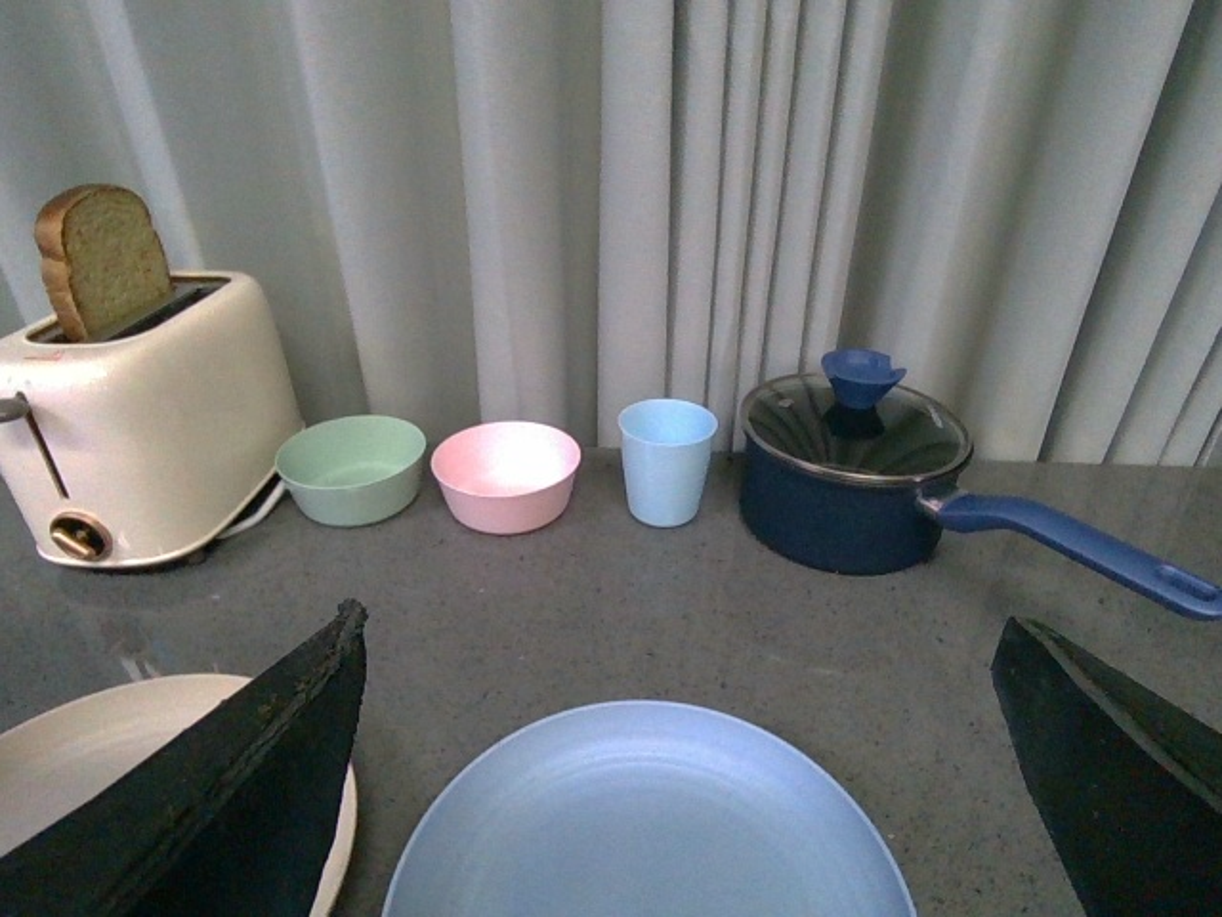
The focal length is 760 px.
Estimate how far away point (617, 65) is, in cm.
53.2
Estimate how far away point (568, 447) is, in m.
0.619
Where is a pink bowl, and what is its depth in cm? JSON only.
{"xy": [506, 472], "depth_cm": 64.4}
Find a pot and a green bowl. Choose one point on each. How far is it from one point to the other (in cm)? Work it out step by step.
Pot: pixel (854, 457), depth ≈ 52.1 cm
Green bowl: pixel (350, 469), depth ≈ 65.4 cm
Gap in the image plane ≈ 39.1 cm
Depth gap = 65.4 - 52.1 = 13.3 cm
Distance = √(gap in the image plane² + depth gap²) = √(39.1² + 13.3²) = 41.3 cm
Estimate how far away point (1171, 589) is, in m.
0.394
